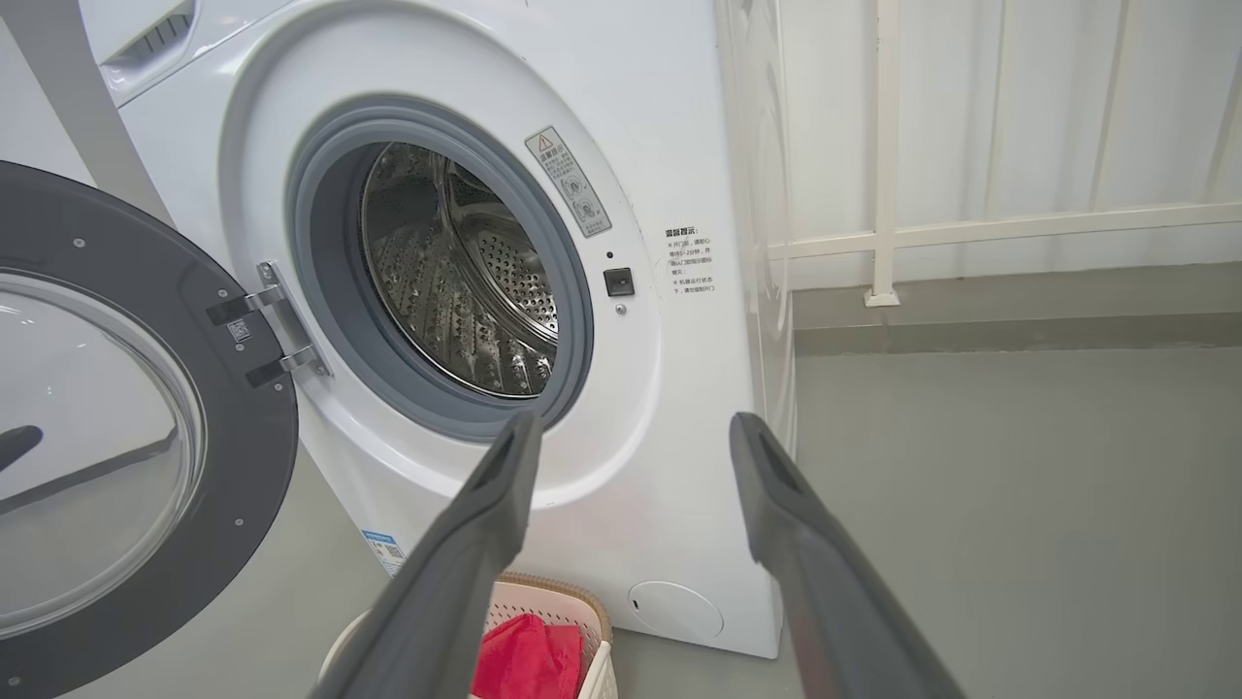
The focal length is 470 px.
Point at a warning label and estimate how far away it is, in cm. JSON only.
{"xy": [545, 144], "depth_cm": 34.2}
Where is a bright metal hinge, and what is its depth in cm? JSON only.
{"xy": [239, 307], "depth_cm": 48.0}
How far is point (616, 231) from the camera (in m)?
0.36
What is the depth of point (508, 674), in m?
0.45
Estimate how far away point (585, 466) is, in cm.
47.4
